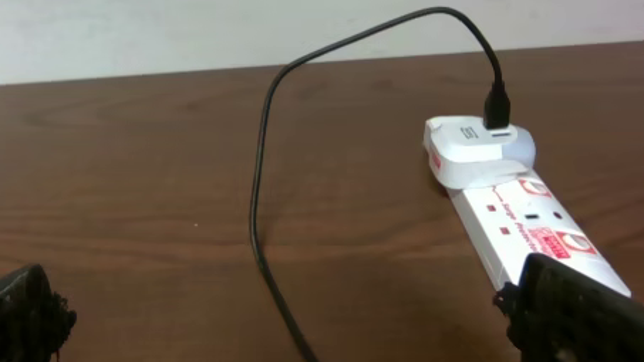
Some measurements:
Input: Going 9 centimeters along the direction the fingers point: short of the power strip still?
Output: Yes.
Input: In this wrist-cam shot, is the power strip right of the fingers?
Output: Yes.
